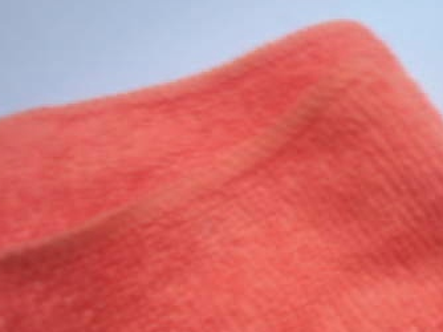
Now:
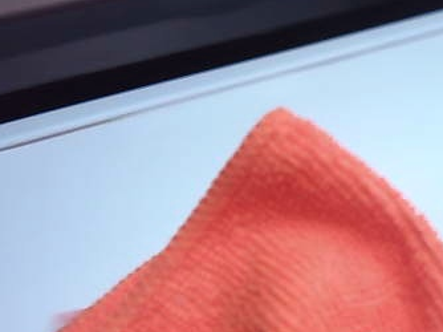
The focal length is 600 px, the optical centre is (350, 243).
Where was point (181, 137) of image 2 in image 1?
out of view
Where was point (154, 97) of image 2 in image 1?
out of view
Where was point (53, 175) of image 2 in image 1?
out of view
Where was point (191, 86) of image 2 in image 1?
out of view
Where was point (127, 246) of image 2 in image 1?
out of view
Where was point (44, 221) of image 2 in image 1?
out of view
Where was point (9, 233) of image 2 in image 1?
out of view
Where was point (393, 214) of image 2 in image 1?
moved
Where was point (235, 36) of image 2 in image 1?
out of view
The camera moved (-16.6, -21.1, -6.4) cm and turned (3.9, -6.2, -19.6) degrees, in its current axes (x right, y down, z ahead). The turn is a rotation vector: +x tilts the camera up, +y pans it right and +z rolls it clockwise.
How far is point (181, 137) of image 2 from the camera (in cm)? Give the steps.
Same point in image 1: out of view, so can't triangulate
Estimated depth ≈ 28.5 cm
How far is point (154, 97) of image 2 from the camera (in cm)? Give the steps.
Same point in image 1: out of view, so can't triangulate
Estimated depth ≈ 29.3 cm
